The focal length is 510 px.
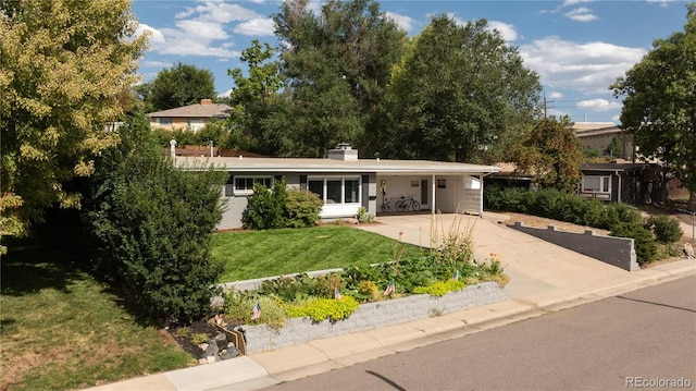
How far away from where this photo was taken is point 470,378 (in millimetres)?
7379

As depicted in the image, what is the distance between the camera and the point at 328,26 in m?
43.1

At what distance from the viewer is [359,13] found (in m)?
43.6

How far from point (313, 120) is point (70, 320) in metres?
29.9

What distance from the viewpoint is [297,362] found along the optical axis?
26.3 feet

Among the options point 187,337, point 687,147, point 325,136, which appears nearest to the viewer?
point 187,337

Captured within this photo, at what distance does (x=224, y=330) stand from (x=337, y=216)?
12306 mm

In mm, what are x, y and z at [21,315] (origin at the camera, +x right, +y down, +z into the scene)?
(-5719, 2093, 8961)

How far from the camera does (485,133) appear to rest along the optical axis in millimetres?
31594

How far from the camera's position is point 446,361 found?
8.11 m

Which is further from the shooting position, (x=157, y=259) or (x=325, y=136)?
(x=325, y=136)

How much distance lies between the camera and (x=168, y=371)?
294 inches

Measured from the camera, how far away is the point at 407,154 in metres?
36.3

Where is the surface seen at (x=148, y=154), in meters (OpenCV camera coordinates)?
(-3.88, -0.80, 9.95)

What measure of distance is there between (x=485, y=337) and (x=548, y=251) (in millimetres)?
9188

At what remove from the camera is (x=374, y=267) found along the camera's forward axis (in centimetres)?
1138

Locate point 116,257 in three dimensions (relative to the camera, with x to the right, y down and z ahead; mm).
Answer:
(-4474, 1200, 9914)

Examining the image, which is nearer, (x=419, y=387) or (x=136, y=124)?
(x=419, y=387)

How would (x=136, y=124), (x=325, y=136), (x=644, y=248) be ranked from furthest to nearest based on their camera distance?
(x=325, y=136) → (x=644, y=248) → (x=136, y=124)

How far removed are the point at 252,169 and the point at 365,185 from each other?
5.31 meters

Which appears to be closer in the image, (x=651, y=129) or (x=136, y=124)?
(x=136, y=124)

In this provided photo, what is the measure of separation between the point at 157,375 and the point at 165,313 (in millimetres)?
1677

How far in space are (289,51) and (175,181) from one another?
37.7 meters
